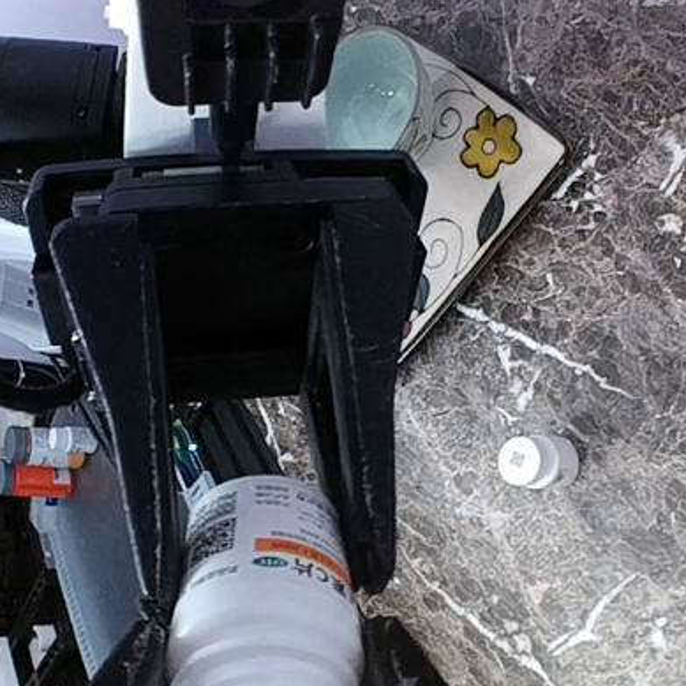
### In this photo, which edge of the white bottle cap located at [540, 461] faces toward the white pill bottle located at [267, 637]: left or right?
left

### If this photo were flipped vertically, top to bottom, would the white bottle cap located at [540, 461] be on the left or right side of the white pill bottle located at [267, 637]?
right

